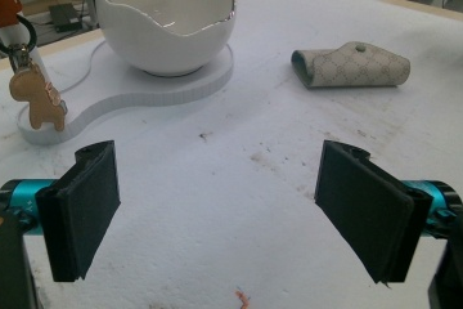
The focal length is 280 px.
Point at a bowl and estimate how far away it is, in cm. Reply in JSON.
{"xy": [167, 35], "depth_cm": 23.9}
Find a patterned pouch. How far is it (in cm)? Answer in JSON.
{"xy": [356, 66], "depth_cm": 29.8}
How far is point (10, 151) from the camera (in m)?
0.236
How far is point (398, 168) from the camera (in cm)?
22.8
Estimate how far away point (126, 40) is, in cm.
25.0
